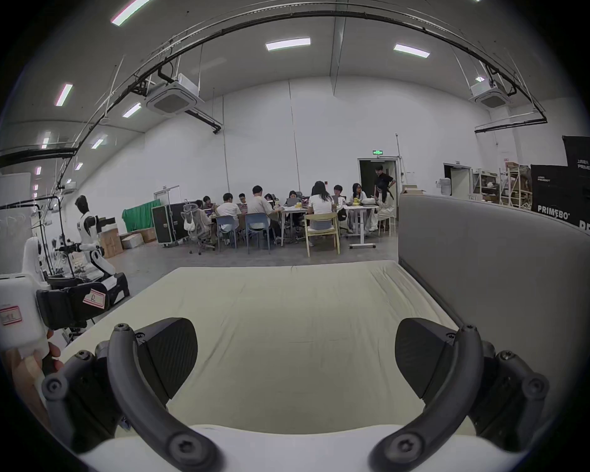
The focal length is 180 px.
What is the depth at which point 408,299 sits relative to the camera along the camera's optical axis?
2.502 feet

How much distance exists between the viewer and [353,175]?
5.534 m

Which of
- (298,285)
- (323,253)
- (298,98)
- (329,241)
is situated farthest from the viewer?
(298,98)

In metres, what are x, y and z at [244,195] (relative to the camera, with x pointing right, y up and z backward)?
(-1.555, 1.231, -5.230)

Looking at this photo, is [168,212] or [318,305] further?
[168,212]

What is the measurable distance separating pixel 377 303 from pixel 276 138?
19.777 feet

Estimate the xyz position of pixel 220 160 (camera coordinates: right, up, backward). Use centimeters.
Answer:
(-273.0, 278.0, -582.4)

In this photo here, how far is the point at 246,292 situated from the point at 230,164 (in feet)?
19.597

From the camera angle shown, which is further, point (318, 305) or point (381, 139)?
point (381, 139)

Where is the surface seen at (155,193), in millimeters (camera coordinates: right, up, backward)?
(-6352, 1946, -6390)

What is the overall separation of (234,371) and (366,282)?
853 millimetres

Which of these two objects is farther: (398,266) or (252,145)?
(252,145)

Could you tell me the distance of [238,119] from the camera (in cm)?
540.5

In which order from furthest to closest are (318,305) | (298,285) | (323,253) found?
(323,253), (298,285), (318,305)

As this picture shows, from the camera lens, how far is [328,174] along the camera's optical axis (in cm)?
561.4

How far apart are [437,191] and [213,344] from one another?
7.741 m

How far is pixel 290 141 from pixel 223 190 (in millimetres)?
2948

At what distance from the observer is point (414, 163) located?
516.3 cm

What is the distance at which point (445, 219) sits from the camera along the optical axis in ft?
2.045

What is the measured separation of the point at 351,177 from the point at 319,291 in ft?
17.704

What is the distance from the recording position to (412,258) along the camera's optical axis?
0.997 meters

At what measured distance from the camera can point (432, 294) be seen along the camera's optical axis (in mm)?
731

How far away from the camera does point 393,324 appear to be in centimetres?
62.7
